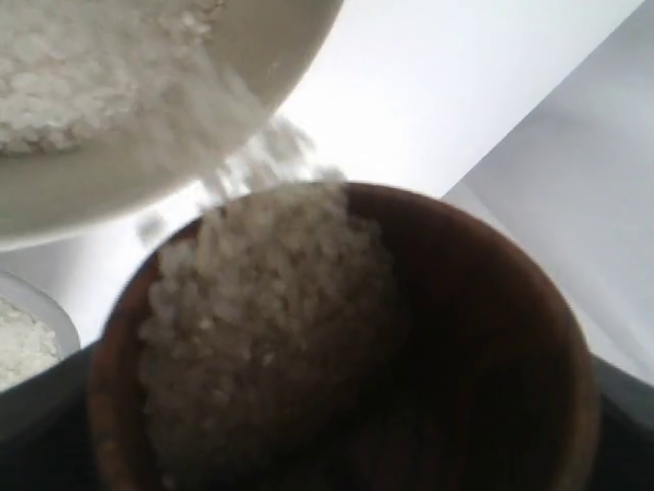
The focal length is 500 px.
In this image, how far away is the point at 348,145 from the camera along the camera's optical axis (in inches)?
11.40

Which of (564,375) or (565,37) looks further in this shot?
(565,37)

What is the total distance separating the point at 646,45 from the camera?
0.54 metres

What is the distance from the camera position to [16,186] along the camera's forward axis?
112 millimetres

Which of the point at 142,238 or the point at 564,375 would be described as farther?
the point at 142,238

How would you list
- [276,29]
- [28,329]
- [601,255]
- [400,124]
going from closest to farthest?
1. [276,29]
2. [28,329]
3. [400,124]
4. [601,255]

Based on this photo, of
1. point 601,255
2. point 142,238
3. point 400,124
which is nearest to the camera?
point 142,238

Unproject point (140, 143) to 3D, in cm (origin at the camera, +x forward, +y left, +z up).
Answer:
(12.7, 4.6, 2.0)

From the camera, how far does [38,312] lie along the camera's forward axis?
6.60 inches

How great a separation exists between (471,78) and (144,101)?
0.26 metres

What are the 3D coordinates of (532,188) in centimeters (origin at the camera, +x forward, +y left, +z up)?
(54.5, -22.3, 3.9)

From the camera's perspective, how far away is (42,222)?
0.11 m

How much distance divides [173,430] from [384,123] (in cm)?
24.1

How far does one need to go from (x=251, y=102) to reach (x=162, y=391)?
2.99 inches

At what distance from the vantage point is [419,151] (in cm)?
36.5

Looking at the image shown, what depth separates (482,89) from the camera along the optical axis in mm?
359

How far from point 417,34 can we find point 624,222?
37.1 cm

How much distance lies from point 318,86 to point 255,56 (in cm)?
10.3

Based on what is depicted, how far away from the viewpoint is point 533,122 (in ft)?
1.85

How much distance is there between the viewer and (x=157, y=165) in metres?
0.13

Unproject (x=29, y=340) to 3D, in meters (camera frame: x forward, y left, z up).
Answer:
(0.174, 0.101, -0.039)

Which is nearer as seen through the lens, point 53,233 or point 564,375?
point 564,375

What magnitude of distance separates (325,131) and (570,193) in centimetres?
37.3
